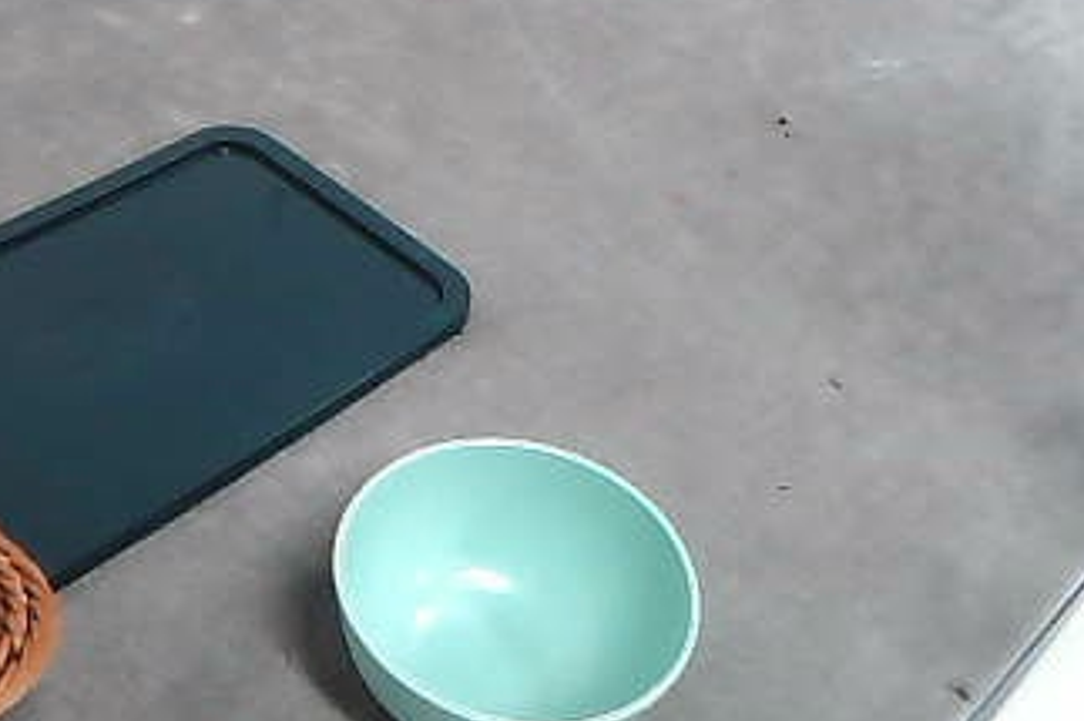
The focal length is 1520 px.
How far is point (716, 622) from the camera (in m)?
0.560
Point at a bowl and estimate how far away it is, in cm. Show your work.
Pixel: (518, 588)
Endpoints: (360, 671), (666, 518)
Span in the image = √((666 − 360)² + (671 − 518)²) = 342 px
Real span ≈ 11.5 cm
Depth = focal length × real span ÷ span in the image = 1520 × 11.5 ÷ 342 = 51.1 cm
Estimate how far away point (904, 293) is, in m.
0.712
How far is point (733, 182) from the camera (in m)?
0.750
